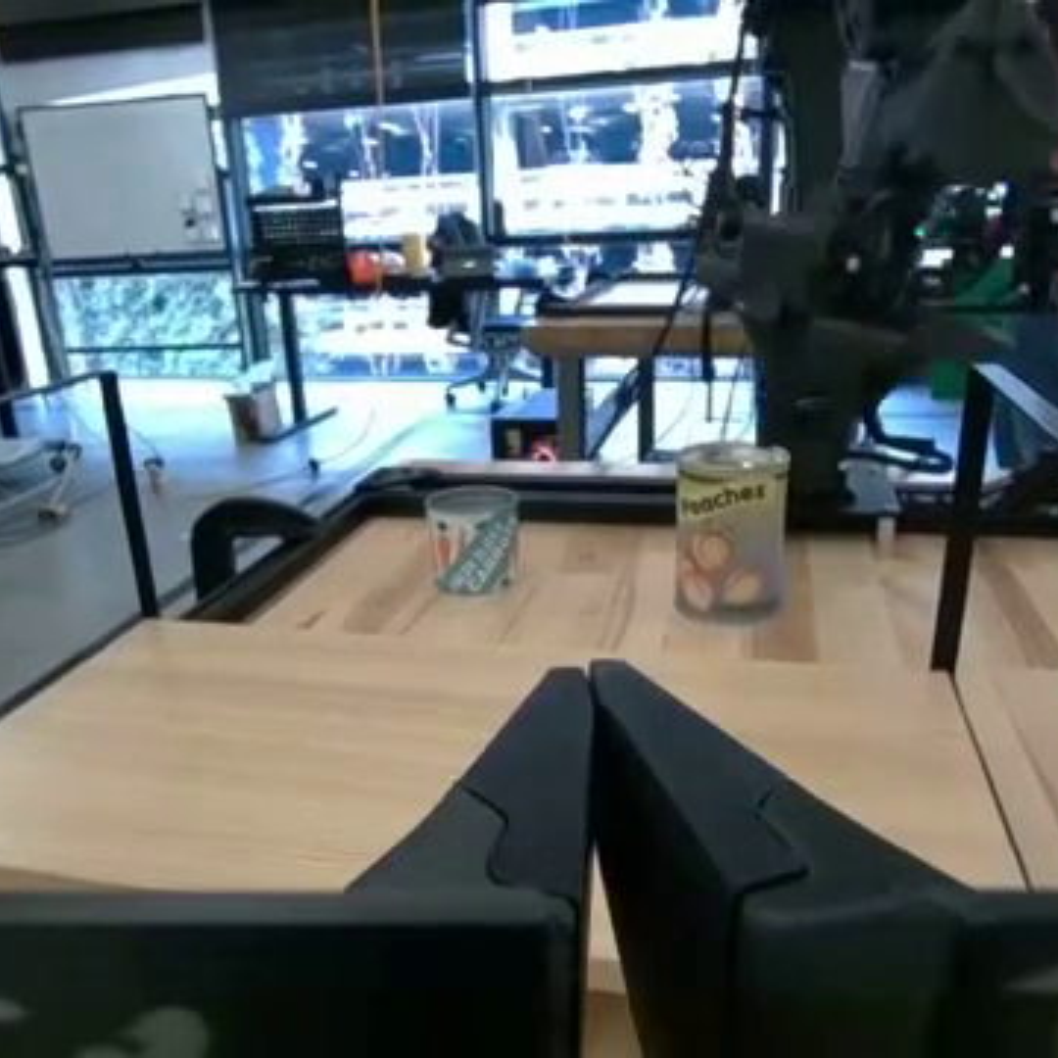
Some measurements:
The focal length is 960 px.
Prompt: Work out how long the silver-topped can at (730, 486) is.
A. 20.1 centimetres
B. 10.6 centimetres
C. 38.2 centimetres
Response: B.

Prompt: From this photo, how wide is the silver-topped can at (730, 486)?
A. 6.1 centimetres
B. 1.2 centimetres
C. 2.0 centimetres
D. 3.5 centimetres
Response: A.

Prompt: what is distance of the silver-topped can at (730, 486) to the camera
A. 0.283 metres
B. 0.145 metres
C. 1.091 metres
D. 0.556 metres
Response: D.

